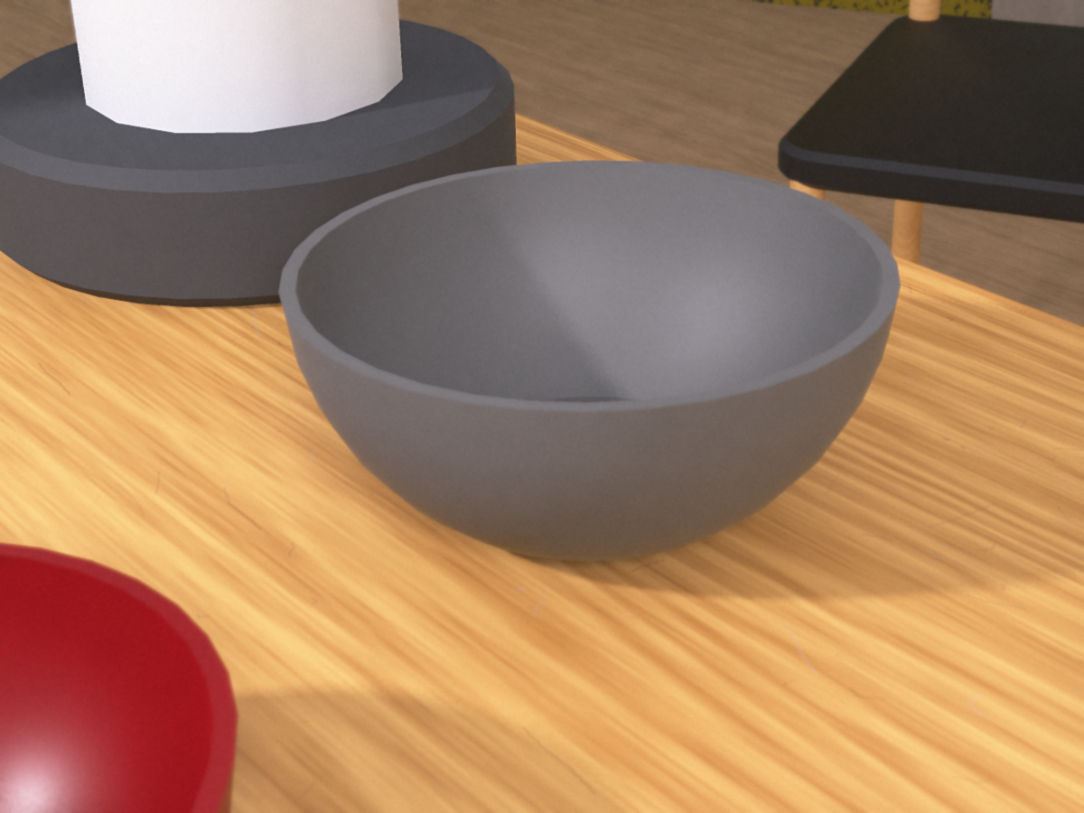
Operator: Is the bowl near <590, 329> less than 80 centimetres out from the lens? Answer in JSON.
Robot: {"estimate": true}
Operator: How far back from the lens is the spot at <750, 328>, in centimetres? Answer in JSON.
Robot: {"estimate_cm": 36.8}
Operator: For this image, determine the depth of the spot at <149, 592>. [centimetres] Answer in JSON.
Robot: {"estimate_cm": 25.1}
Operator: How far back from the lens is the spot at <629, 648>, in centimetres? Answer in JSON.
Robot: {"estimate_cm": 30.6}
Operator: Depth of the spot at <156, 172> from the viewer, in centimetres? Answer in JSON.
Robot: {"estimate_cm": 41.8}
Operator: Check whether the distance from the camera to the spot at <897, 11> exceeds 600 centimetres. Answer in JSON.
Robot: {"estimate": false}
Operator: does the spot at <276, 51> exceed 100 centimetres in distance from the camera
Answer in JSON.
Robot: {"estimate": false}
